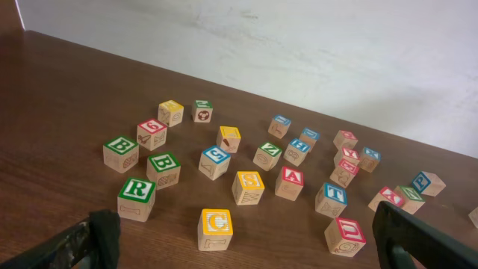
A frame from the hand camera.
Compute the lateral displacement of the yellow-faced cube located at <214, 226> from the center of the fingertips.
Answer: 0.024m to the left
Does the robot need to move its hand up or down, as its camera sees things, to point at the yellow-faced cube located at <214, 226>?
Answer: down
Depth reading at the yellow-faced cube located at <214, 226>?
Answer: 0.239m
